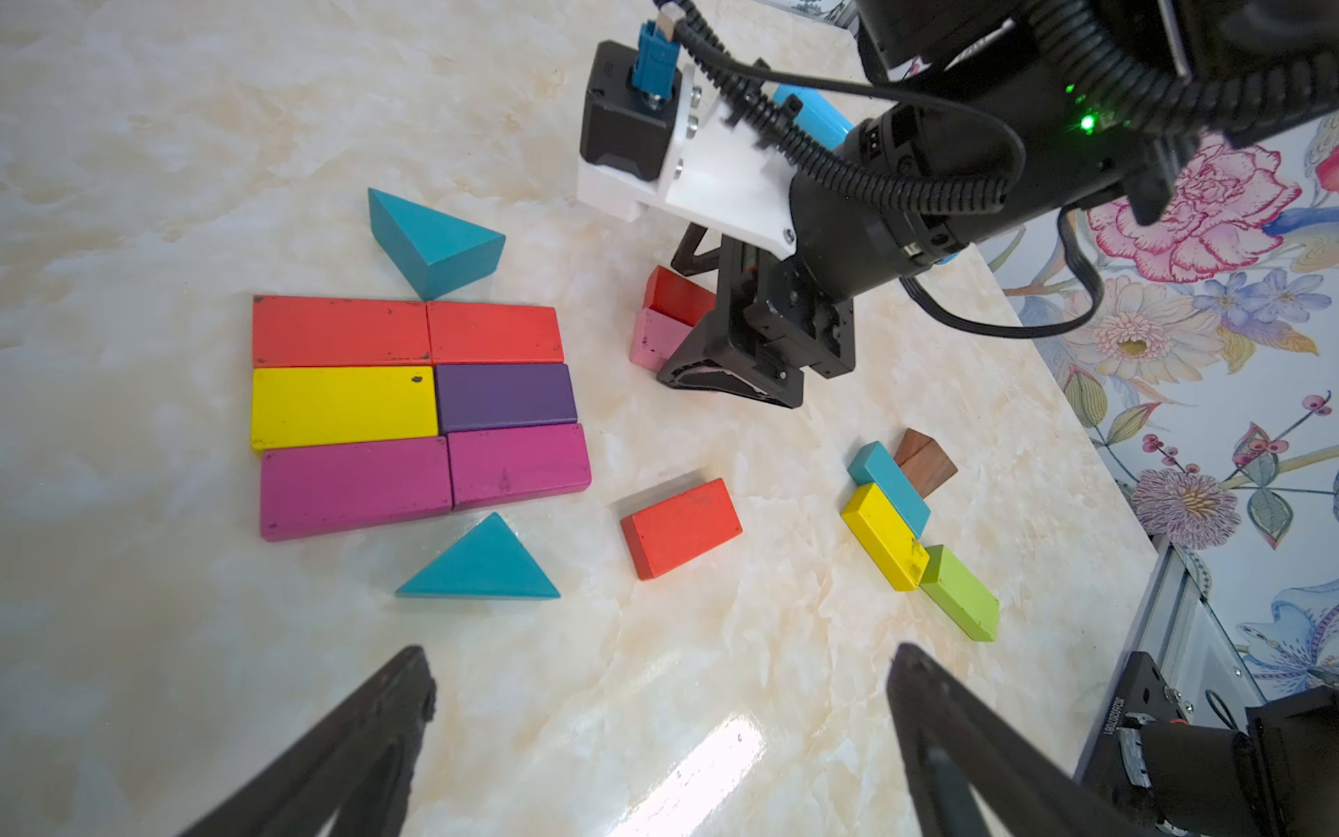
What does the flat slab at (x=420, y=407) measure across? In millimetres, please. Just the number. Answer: 29
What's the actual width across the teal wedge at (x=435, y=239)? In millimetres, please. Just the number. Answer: 34
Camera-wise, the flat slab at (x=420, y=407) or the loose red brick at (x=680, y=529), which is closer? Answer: flat slab
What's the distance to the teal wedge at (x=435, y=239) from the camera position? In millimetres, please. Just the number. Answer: 208
